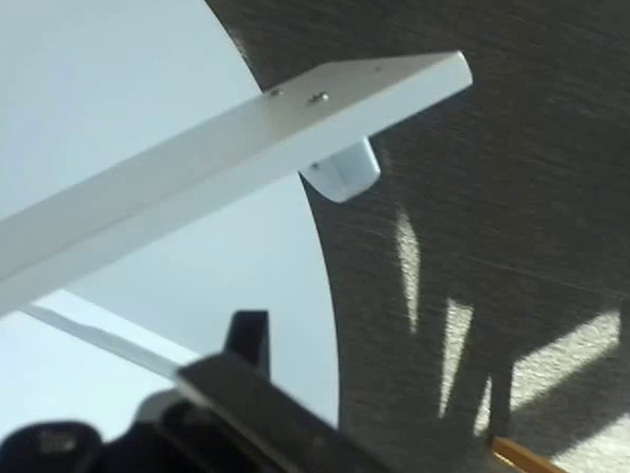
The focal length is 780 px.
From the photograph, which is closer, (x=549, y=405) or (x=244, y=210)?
(x=244, y=210)

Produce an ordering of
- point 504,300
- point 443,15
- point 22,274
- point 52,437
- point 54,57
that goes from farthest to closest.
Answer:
point 504,300
point 443,15
point 54,57
point 22,274
point 52,437

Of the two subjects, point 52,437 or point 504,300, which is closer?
point 52,437

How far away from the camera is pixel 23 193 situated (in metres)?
0.53

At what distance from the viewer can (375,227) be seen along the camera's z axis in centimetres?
134.2

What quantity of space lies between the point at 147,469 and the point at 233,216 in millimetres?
446

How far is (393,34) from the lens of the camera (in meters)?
1.27

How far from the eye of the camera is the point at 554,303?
4.687ft

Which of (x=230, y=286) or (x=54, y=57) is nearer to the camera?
(x=54, y=57)

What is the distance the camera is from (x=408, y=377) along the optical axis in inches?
55.40

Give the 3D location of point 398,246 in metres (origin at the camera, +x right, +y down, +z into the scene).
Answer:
(0.147, 0.017, 1.355)

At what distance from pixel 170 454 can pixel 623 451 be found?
5.240 feet

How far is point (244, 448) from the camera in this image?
0.10 metres

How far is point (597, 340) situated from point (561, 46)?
1.811 feet

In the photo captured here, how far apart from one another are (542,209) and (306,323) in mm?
919

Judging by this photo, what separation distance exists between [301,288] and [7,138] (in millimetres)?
223

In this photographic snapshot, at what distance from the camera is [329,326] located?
0.58 m

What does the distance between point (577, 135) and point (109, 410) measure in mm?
1178

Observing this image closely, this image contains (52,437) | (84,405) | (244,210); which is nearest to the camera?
(52,437)

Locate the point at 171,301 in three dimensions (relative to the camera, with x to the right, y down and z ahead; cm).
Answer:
(-10.1, 4.6, 55.3)

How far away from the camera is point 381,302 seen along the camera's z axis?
1.37m

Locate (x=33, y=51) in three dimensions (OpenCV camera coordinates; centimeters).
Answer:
(-18.2, -12.0, 50.9)

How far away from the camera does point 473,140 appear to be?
4.388 ft
